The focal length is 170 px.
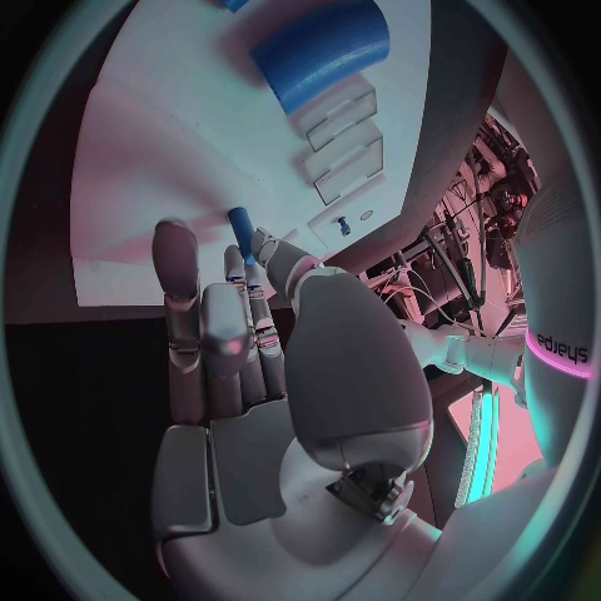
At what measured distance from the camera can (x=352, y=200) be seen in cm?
19.0

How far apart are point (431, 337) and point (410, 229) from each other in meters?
0.263

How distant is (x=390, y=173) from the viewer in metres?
0.171

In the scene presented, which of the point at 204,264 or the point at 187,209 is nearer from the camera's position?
the point at 187,209

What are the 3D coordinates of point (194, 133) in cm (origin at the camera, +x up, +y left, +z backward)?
(7.8, 5.9, -6.9)

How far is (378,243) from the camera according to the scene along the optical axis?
0.426 meters

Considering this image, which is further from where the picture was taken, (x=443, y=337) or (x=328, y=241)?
(x=443, y=337)

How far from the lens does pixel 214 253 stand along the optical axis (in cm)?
17.9

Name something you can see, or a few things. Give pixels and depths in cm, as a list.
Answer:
- slim blue pin (239, 231): 12.6 cm

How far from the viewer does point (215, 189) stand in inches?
4.38

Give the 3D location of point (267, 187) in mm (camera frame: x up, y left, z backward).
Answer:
(79, 25, -134)

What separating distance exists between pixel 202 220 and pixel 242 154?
62 millimetres

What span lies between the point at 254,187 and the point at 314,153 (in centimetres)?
5.4

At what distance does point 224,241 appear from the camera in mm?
168

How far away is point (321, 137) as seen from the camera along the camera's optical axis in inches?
3.78

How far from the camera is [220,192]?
0.115 metres

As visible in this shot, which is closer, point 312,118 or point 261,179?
point 312,118

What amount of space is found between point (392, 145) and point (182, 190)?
19.8 centimetres
